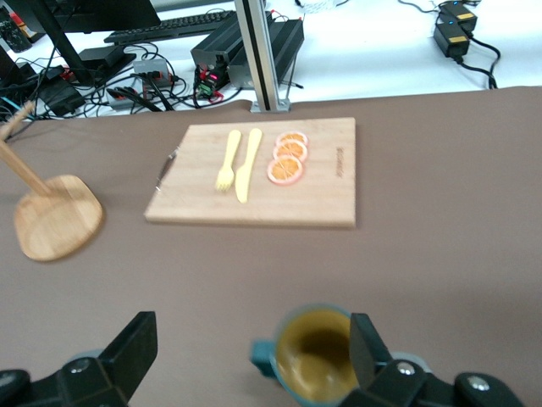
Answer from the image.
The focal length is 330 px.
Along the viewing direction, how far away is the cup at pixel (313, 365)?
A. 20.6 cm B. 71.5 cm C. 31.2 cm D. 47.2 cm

C

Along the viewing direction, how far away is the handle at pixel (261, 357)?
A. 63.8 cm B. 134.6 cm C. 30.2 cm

C

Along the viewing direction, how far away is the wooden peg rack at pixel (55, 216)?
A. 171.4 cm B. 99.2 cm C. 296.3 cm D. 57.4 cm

D

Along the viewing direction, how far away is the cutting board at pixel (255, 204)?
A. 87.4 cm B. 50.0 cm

B

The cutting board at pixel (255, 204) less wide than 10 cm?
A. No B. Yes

A

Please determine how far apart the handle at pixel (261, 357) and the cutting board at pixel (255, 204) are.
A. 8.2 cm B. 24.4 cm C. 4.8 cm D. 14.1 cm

B

